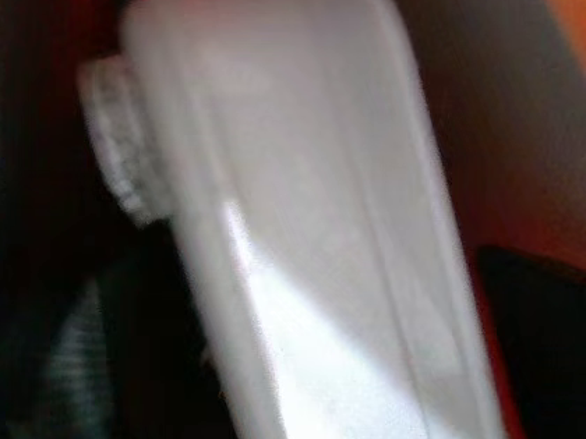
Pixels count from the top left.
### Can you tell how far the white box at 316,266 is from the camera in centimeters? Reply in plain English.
The picture puts the white box at 316,266 at a depth of 6 centimetres.

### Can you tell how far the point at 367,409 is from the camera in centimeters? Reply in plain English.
The picture puts the point at 367,409 at a depth of 6 centimetres.

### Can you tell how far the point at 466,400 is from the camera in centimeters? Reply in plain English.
The picture puts the point at 466,400 at a depth of 6 centimetres.

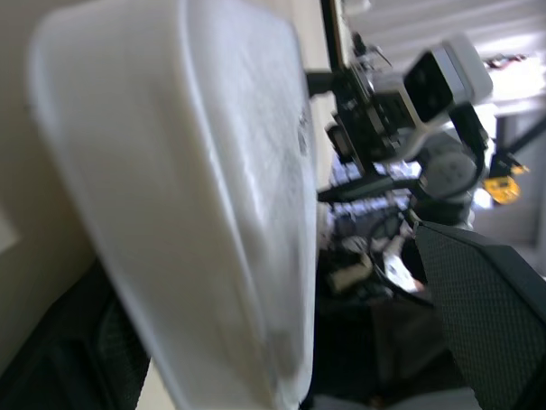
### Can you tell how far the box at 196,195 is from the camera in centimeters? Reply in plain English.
The picture puts the box at 196,195 at a depth of 6 centimetres.

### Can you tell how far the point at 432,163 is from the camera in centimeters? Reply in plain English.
The picture puts the point at 432,163 at a depth of 30 centimetres.

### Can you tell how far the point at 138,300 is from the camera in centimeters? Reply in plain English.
The picture puts the point at 138,300 at a depth of 7 centimetres.

